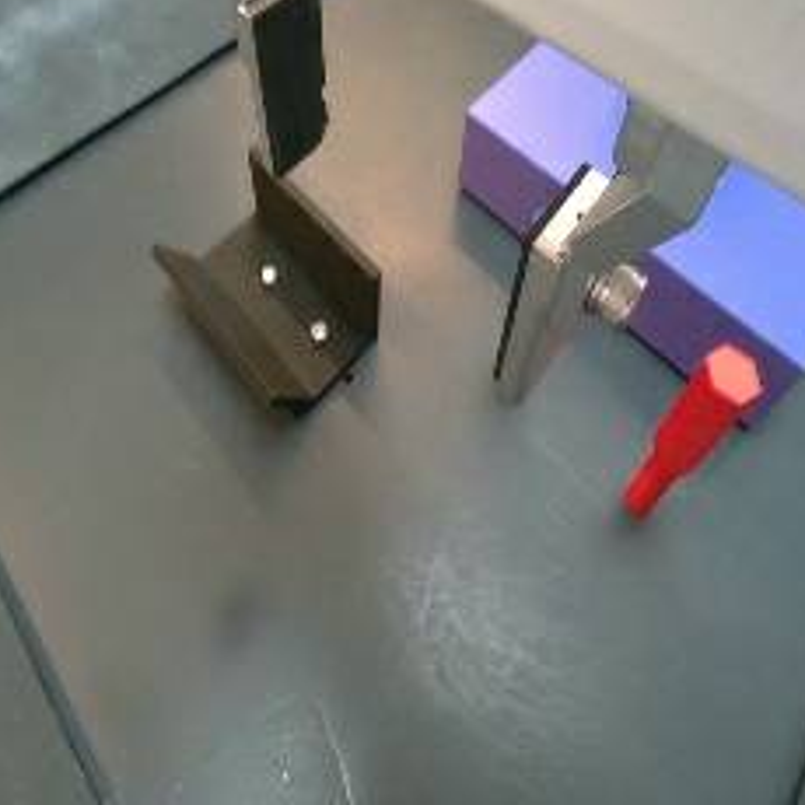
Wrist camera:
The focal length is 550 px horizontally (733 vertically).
Question: longest dimension the red peg at x=729, y=379
A: 2.0 cm
B: 4.4 cm
C: 0.9 cm
D: 9.5 cm
Answer: D: 9.5 cm

